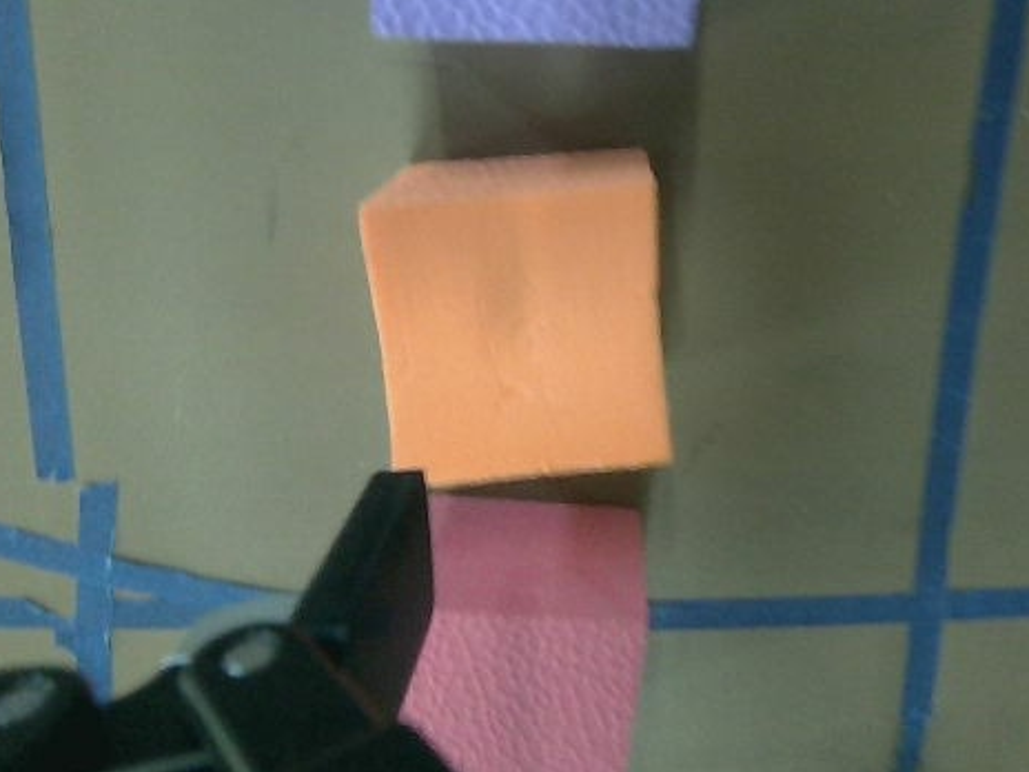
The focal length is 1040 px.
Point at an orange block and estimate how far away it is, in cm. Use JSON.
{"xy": [511, 267], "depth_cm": 21.3}
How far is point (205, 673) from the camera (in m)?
0.095
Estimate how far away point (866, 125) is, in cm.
26.5
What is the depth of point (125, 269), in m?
0.261
